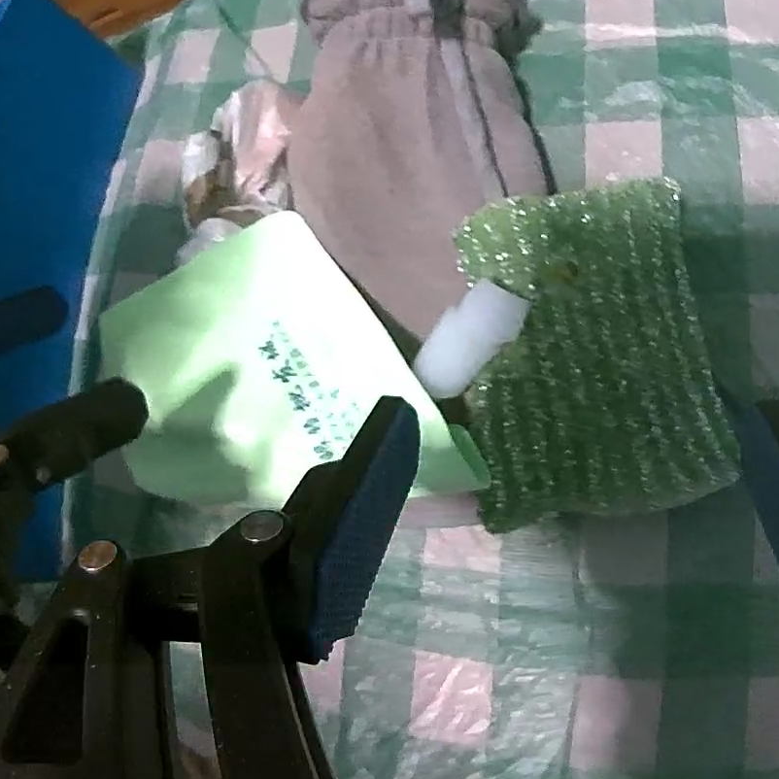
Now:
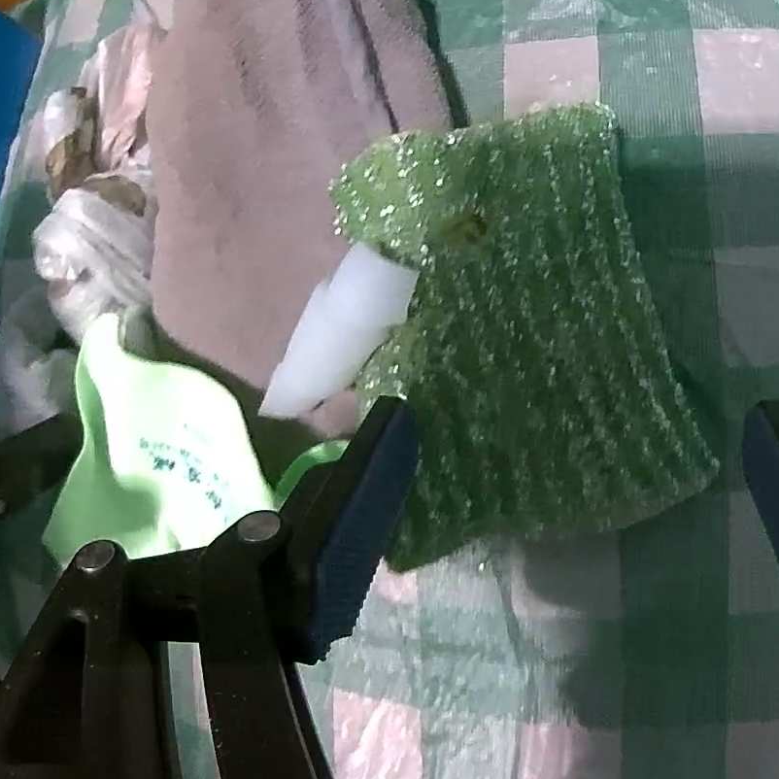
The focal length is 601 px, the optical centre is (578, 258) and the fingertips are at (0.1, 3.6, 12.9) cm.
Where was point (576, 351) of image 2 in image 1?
[642, 369]
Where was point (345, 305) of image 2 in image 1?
[471, 325]
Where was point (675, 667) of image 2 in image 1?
[711, 627]
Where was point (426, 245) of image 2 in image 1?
[533, 284]
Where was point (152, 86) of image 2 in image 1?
[289, 139]
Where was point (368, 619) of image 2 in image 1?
[451, 588]
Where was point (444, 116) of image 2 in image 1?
[541, 182]
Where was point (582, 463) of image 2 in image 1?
[641, 455]
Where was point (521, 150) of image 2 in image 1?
[606, 214]
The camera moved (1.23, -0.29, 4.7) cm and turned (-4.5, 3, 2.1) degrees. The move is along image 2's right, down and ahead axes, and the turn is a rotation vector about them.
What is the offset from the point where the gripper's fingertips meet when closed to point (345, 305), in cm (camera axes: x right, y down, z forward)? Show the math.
In image 1: (471, 325)
Lens distortion: too large to triangulate
Estimated depth ~ 12.6 cm
Right of the camera ~ -5.2 cm
Down from the camera ~ 1.0 cm
Offset = (right, down, depth) - fingertips = (-5.2, 1.0, 12.6) - (0.1, 3.6, 12.9) = (-5.3, -2.6, -0.3) cm
Between the fingers? no
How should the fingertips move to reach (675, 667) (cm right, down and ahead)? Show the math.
In image 1: (711, 627)
Lens distortion: large, but it has little effect on this depth
Corrected for the turn = (711, 627) rotated by (4.5, -3, -2.1) degrees = (685, 557)
Disparity in y = 557 - 667 = -110 px
Pixels from centre = 557 - 258 = 299 px
Depth = (focal length * move down - pixels from centre * move ahead) / disparity = (601 * (-0.29) - 299 * 4.7) / (-110) = (-174.29 - 1405.3) / (-110) = -1579.59 / (-110) = 14.4 cm
Right of the camera ~ 2.8 cm
Down from the camera ~ 11.9 cm
Offset = (right, down, depth) - fingertips = (2.8, 11.9, 14.4) - (0.1, 3.6, 12.9) = (2.7, 8.3, 1.5) cm
Between the fingers? no
